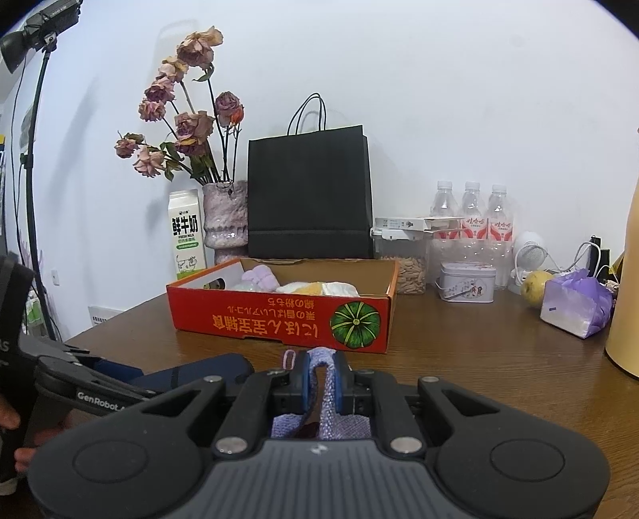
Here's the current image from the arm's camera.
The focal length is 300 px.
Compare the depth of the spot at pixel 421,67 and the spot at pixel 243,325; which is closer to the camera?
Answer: the spot at pixel 243,325
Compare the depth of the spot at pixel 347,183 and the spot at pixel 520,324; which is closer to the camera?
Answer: the spot at pixel 520,324
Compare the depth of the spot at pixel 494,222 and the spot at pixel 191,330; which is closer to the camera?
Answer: the spot at pixel 191,330
